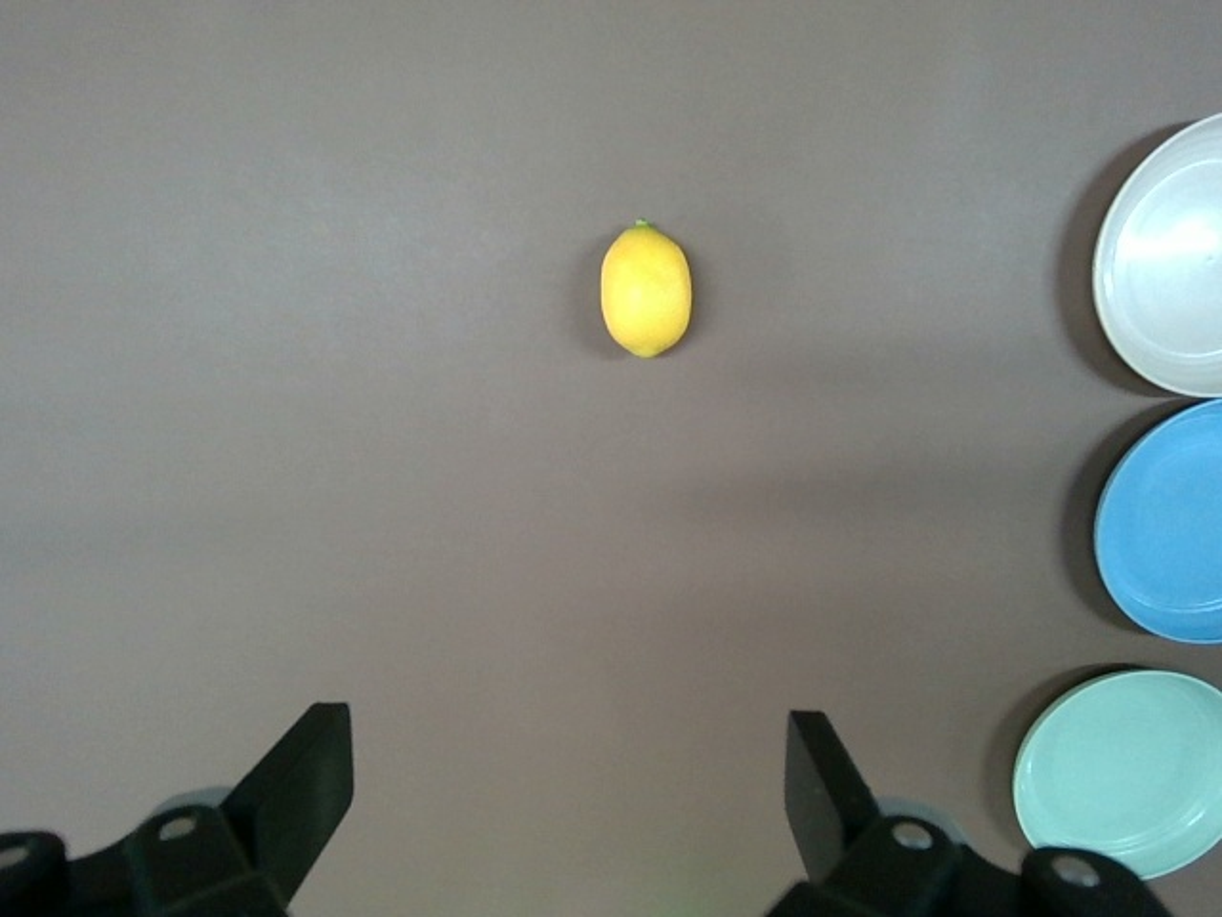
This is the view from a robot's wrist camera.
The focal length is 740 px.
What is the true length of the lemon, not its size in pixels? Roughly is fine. about 9 cm
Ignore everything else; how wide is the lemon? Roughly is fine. about 6 cm
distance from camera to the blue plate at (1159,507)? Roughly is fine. about 57 cm
